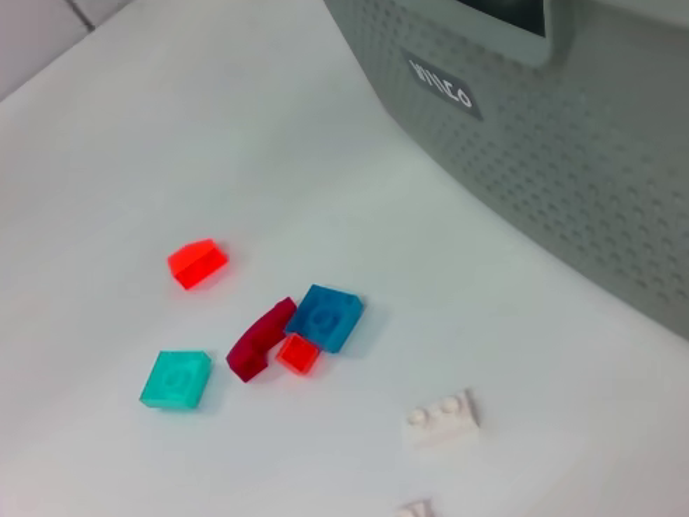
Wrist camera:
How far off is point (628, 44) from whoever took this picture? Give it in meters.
~0.221 m
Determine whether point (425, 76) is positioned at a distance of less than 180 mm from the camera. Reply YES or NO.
NO
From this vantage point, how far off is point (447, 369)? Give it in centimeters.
~40.5 cm
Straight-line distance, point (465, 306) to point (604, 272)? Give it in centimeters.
~7.8 cm
